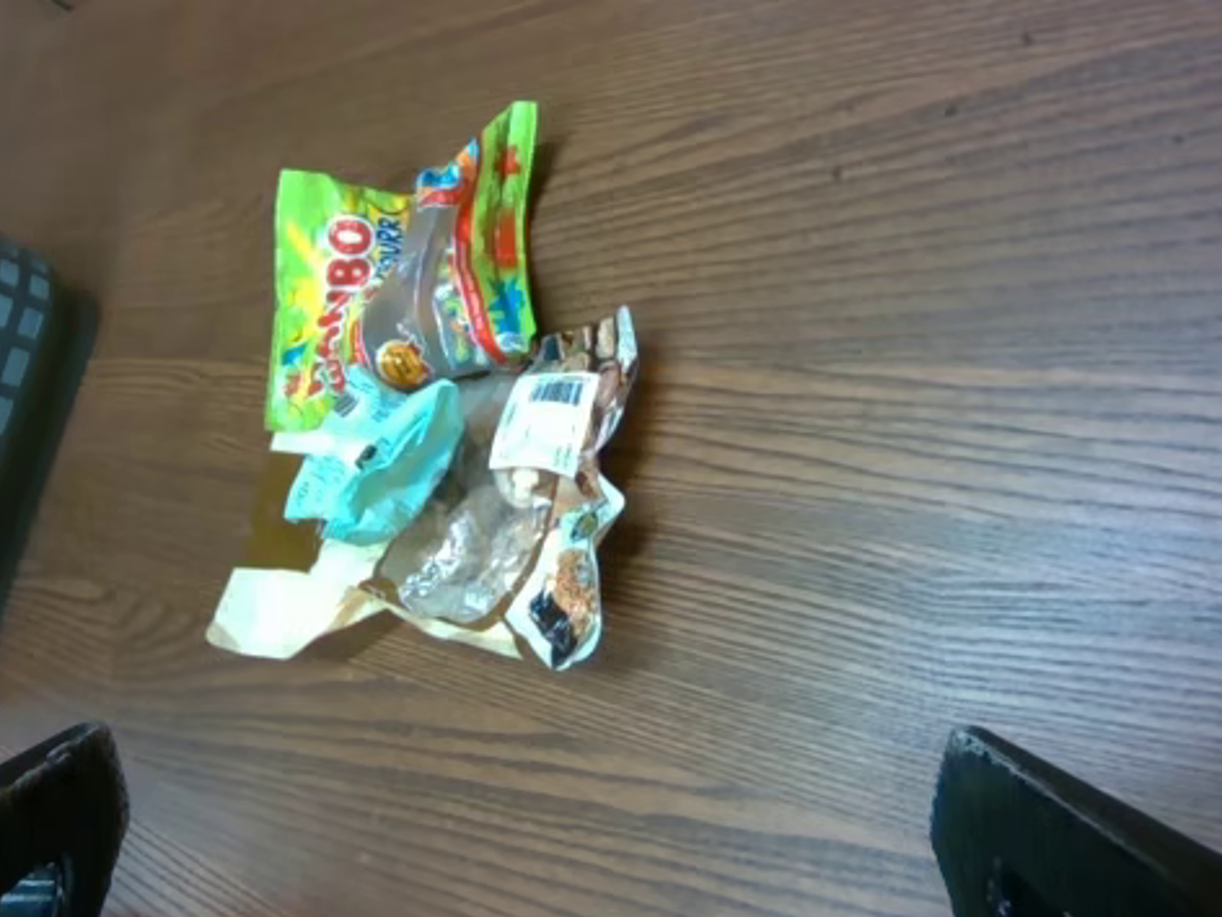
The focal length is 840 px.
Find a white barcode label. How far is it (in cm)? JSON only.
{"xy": [539, 428], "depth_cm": 35.2}
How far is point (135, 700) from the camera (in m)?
0.513
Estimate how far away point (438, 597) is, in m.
0.350
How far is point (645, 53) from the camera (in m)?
0.416
